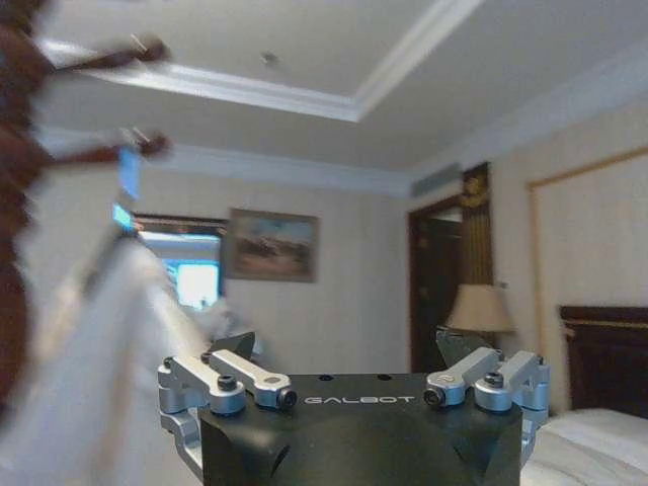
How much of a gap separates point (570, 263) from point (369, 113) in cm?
160.6

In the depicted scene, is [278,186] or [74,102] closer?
[74,102]

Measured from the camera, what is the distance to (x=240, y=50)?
7.457 ft

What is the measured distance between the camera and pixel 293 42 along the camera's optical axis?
86.67 inches

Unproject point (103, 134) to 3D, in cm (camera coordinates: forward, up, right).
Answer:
(311.5, 90.5, -174.2)

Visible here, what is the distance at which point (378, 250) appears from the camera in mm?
3955

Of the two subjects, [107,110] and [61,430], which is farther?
[107,110]

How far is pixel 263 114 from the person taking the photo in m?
2.81

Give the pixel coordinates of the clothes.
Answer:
(112,354)

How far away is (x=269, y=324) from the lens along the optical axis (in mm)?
3497

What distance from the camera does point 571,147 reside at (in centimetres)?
238.0

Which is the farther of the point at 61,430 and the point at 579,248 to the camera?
the point at 579,248

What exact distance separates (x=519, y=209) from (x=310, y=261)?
1.81m

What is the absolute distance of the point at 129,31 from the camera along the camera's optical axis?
2.11 m

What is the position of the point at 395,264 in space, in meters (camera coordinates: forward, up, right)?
(4.005, -0.157, 0.702)

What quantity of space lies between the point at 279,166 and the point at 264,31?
163.5 centimetres

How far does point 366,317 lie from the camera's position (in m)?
3.83

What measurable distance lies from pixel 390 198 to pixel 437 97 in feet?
5.19
